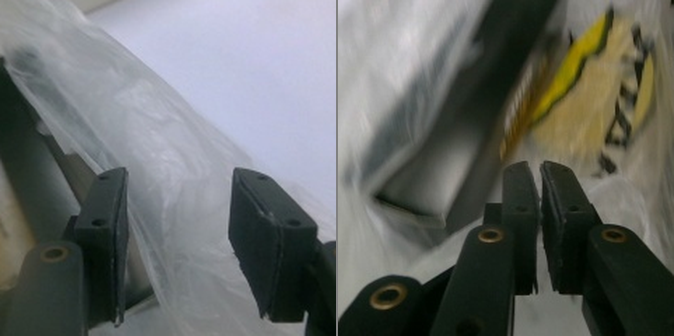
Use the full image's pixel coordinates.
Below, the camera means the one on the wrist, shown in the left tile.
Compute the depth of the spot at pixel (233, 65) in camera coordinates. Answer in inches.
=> 11.9 inches
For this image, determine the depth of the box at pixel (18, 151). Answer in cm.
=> 18.6 centimeters
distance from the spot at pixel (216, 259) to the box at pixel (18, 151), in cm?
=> 12.4 centimeters
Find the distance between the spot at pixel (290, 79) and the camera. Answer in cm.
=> 28.9 centimeters
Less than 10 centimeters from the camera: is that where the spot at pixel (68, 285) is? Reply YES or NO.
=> YES
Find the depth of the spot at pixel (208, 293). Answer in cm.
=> 18.5 centimeters
